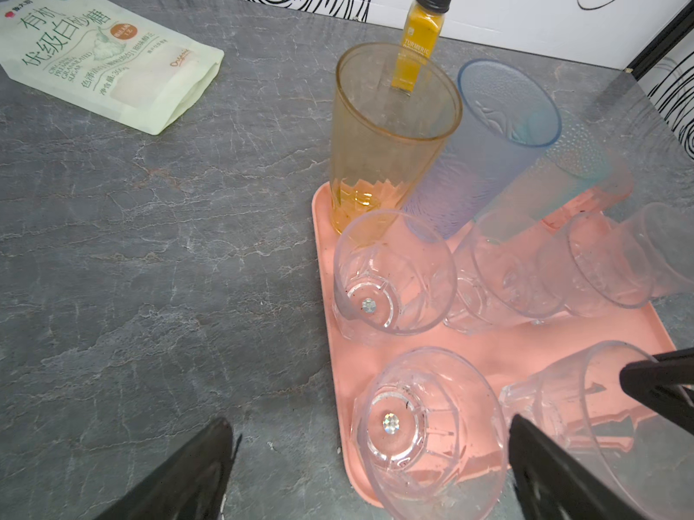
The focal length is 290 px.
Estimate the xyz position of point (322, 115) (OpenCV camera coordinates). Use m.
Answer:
(-0.028, -0.165, 0.362)

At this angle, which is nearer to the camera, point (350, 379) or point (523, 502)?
point (523, 502)

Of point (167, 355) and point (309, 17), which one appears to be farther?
point (309, 17)

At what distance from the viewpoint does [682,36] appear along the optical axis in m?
0.530

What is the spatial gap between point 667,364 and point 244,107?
0.417 metres

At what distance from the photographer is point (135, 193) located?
28.1 centimetres

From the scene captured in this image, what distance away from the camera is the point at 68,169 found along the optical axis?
0.280 meters

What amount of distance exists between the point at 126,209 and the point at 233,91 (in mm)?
172

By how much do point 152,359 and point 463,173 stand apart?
26.7cm

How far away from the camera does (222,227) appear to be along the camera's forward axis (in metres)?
0.281

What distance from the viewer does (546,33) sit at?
53.2 cm

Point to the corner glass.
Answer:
[427, 423]

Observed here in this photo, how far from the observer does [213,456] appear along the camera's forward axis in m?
0.085

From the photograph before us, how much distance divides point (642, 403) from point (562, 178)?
0.156 metres

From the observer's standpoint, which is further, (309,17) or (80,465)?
(309,17)

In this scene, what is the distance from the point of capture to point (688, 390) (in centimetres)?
15.5

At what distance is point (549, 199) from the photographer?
244 millimetres

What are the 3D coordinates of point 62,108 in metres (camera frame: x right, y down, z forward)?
(-0.268, -0.134, 0.304)

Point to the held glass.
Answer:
(598,431)

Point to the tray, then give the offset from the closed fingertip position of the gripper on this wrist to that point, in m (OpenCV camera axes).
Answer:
(490,355), offset (0.131, 0.034, 0.174)
